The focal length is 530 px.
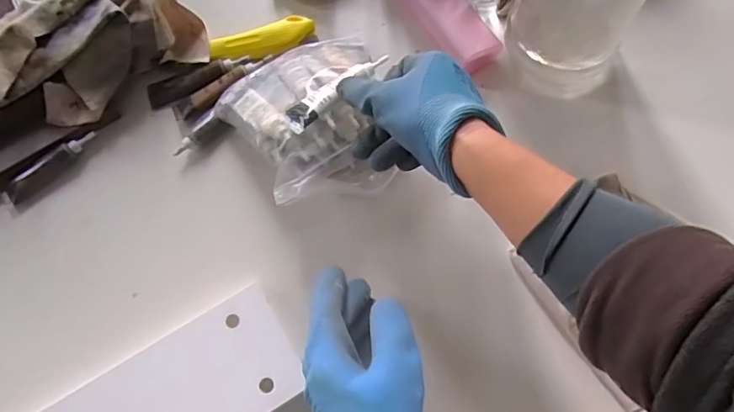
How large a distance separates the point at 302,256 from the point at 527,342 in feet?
0.66

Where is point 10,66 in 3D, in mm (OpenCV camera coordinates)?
(-332, -130, 494)

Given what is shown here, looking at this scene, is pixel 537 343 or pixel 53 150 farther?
pixel 53 150

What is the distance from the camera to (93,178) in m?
0.51

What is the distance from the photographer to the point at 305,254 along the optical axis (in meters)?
0.47

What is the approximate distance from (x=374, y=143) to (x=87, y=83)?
30.1cm

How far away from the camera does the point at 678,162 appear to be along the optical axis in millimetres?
500

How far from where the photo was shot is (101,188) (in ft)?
1.67

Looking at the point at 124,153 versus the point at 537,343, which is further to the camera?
the point at 124,153

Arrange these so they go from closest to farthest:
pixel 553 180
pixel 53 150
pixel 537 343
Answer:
1. pixel 553 180
2. pixel 537 343
3. pixel 53 150

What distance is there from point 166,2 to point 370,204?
0.28 m

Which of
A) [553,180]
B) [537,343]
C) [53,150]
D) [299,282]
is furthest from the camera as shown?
[53,150]

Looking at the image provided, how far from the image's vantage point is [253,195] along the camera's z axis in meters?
0.50

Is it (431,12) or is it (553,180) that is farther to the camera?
(431,12)

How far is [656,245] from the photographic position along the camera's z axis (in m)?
0.26

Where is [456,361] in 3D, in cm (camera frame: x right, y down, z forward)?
(7.3, 12.7, 43.2)

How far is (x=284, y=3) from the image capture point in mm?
577

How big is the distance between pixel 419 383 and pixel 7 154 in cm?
45.0

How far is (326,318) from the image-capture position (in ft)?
1.19

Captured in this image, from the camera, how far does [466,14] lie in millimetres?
530

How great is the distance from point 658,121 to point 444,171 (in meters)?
0.29

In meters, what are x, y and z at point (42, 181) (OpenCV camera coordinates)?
(-0.313, -0.024, 0.513)

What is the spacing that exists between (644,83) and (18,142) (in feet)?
2.02
